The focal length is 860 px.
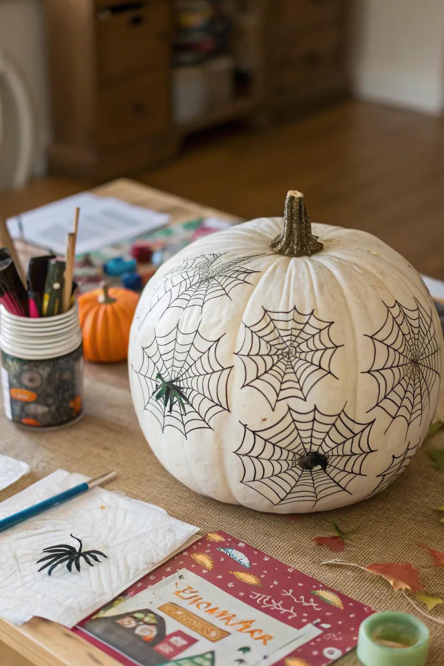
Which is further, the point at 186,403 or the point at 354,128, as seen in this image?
the point at 354,128

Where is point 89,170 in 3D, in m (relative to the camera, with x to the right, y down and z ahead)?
(-0.53, -0.65, 3.42)

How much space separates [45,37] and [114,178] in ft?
1.99

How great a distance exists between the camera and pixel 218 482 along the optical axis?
2.83ft

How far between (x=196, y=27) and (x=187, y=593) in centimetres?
331

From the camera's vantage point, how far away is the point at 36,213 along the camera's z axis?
5.63 ft

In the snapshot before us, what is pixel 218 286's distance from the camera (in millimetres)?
846

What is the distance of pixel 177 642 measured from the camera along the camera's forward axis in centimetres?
71

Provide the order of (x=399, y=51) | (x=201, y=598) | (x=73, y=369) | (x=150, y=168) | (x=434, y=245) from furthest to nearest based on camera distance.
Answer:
(x=399, y=51)
(x=150, y=168)
(x=434, y=245)
(x=73, y=369)
(x=201, y=598)

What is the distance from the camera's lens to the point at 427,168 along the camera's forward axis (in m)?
3.67

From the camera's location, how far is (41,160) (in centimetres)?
357

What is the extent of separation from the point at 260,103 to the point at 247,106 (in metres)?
0.08

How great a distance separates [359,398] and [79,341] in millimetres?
380

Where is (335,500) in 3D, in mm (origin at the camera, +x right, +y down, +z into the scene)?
(115, 171, 872)

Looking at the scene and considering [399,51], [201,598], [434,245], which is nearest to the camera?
[201,598]

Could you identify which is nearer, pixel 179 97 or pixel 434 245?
pixel 434 245

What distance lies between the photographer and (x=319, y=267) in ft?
2.81

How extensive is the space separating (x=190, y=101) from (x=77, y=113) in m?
0.64

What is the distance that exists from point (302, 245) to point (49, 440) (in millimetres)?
386

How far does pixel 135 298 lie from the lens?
1.23m

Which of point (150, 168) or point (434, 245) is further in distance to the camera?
point (150, 168)

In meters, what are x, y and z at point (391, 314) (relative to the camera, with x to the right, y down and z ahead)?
(0.16, -0.02, 0.84)

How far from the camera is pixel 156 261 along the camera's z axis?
57.1 inches
